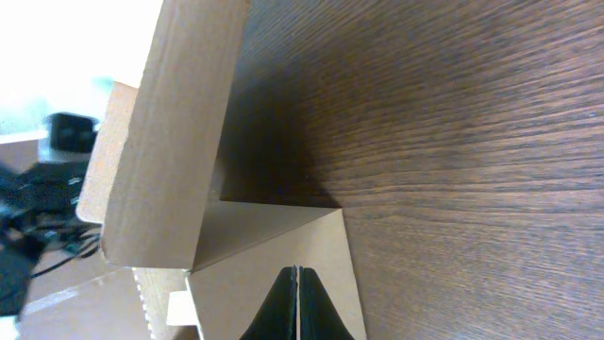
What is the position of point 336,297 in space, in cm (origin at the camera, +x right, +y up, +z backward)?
(2.3, -7.9, -18.8)

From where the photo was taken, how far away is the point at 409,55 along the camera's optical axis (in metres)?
0.14

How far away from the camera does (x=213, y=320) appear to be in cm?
13.9

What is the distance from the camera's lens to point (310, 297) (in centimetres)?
7.1

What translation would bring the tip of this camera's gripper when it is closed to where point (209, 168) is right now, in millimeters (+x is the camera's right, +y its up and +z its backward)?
(-35, 35, -25)

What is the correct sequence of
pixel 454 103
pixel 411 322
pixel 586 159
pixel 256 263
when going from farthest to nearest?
pixel 411 322 > pixel 256 263 > pixel 454 103 > pixel 586 159

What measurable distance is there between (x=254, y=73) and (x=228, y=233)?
0.13m

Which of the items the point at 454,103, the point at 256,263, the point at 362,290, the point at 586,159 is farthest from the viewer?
the point at 362,290

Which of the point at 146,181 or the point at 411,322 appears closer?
the point at 146,181

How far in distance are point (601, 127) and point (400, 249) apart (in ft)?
0.33

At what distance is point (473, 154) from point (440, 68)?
39 mm

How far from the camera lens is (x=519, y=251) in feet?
0.40

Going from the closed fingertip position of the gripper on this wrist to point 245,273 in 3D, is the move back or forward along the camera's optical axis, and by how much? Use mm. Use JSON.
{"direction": "forward", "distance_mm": 52}

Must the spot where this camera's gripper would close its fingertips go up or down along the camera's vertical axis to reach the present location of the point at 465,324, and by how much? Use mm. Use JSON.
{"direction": "down", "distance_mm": 40}

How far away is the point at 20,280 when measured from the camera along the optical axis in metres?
0.34

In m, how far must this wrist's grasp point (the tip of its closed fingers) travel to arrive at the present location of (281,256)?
0.07

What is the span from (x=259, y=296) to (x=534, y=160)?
0.433 feet

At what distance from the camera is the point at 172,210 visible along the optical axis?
0.370ft

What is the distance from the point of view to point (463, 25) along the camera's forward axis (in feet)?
0.39

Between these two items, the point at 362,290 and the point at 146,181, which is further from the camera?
the point at 362,290

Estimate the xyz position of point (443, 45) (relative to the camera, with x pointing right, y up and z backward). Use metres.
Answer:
(0.059, 0.051, -0.125)

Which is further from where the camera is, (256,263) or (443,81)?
(256,263)

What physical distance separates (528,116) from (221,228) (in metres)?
0.16

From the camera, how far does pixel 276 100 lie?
22.1cm

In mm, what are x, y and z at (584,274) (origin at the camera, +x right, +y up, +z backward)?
(101, -37, -107)

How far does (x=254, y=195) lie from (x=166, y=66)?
0.18 m

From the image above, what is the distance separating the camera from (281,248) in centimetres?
16.0
